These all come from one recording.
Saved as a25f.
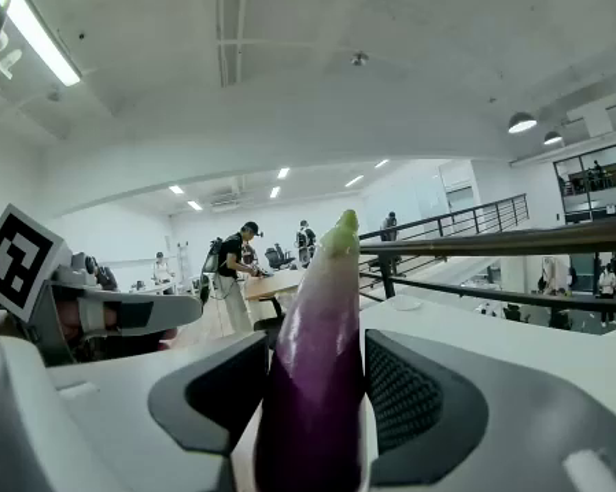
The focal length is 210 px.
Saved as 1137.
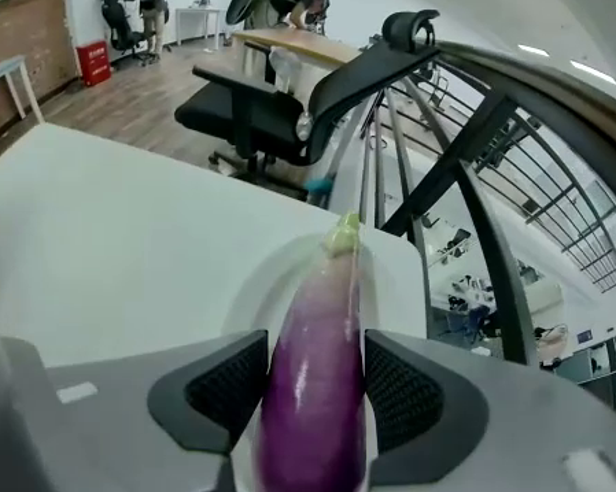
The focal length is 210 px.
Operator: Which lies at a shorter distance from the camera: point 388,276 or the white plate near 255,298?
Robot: the white plate near 255,298
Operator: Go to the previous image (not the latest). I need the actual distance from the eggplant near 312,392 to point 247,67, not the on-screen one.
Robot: approximately 10.7ft
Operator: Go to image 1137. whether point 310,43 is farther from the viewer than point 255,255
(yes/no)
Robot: yes
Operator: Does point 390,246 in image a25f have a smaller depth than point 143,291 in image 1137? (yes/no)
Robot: no
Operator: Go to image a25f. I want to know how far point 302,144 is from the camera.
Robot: approximately 8.5ft
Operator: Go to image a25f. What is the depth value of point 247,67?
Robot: approximately 7.0ft
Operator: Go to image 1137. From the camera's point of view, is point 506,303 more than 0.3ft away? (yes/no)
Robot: yes
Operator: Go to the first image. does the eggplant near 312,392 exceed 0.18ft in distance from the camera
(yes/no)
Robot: yes
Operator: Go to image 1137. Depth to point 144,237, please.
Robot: approximately 0.4ft
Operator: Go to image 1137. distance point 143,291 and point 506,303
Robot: approximately 1.2ft
